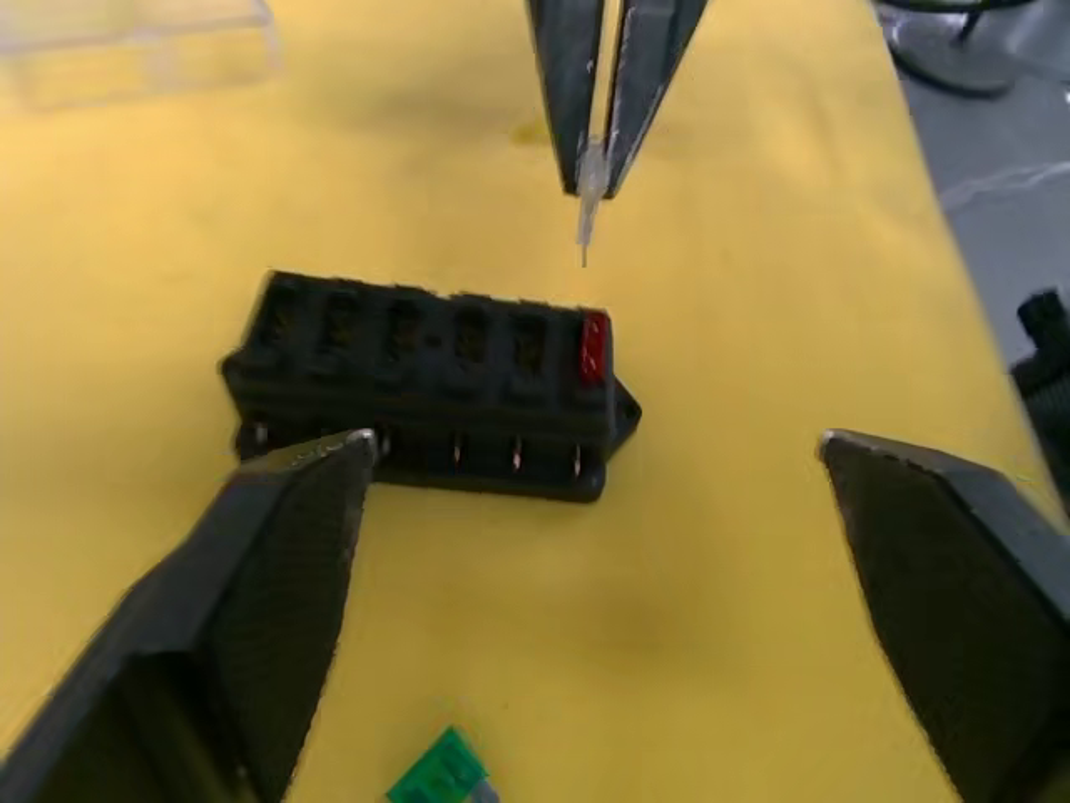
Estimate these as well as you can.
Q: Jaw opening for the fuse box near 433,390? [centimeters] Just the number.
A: 4.6
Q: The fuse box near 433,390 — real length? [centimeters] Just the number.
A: 10.3
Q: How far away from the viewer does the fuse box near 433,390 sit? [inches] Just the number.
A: 5.9
